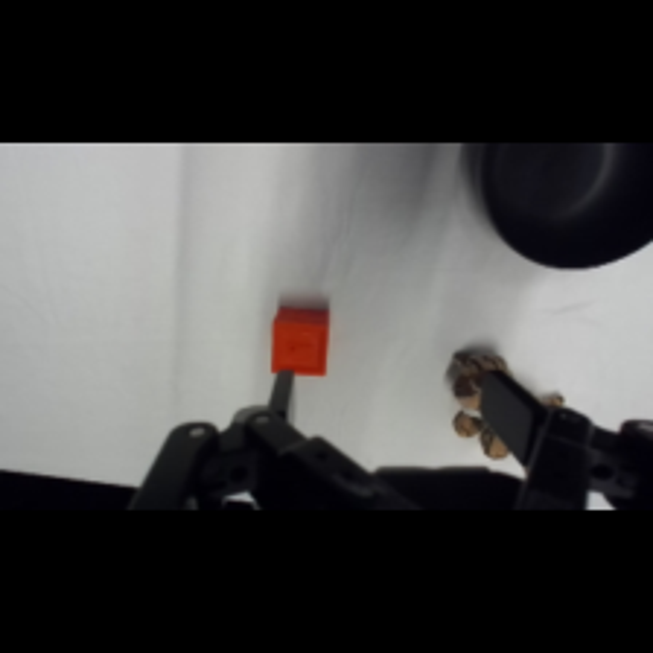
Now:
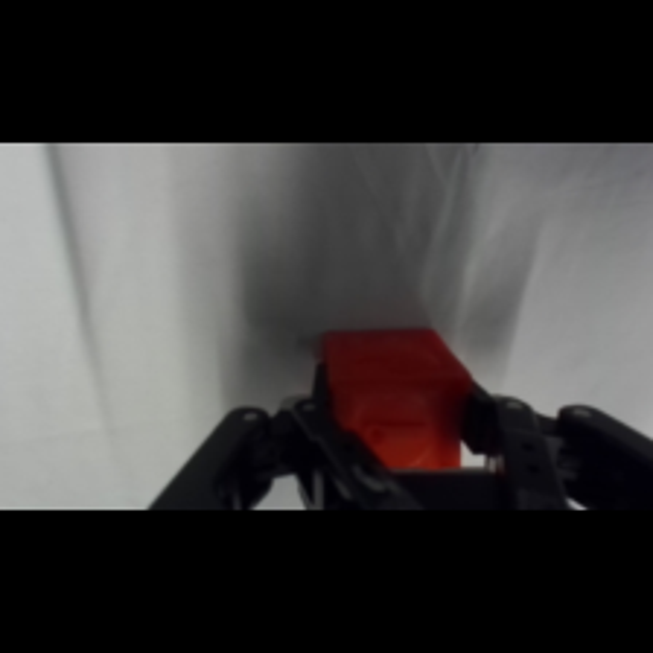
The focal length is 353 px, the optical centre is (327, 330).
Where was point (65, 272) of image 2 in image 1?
[171, 265]
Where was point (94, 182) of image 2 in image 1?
[192, 230]
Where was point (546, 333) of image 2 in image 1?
[379, 321]
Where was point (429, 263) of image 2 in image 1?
[328, 282]
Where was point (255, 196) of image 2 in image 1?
[257, 245]
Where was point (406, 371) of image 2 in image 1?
[304, 322]
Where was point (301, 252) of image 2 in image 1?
[274, 270]
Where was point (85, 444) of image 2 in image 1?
[160, 346]
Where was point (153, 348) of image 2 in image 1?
[202, 303]
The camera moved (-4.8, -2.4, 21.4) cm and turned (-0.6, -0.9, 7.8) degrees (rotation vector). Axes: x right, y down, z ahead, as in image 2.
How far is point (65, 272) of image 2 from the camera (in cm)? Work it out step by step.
Match in image 1: (171, 265)
Lens distortion: small
Without the rotation = (171, 265) rotated by (0.6, 0.9, -7.8) degrees = (170, 283)
Shift in x = 170 - 65 = 105 px
Pixels from centre = 170 - 327 = -157 px
Depth = (focal length × move right - pixels from centre × move ahead) / shift = (353 × (-4.8) - (-157) × 21.4) / 105 = (-1694.4 - (-3359.8)) / 105 = 1665.4 / 105 = 15.9 cm
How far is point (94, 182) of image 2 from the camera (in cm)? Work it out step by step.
Match in image 1: (192, 230)
Lens distortion: small
Without the rotation = (192, 230) rotated by (0.6, 0.9, -7.8) degrees = (185, 245)
Shift in x = 185 - 94 = 91 px
Pixels from centre = 185 - 327 = -142 px
Depth = (focal length × move right - pixels from centre × move ahead) / shift = (353 × (-4.8) - (-142) × 21.4) / 91 = (-1694.4 - (-3038.8)) / 91 = 1344.4 / 91 = 14.8 cm
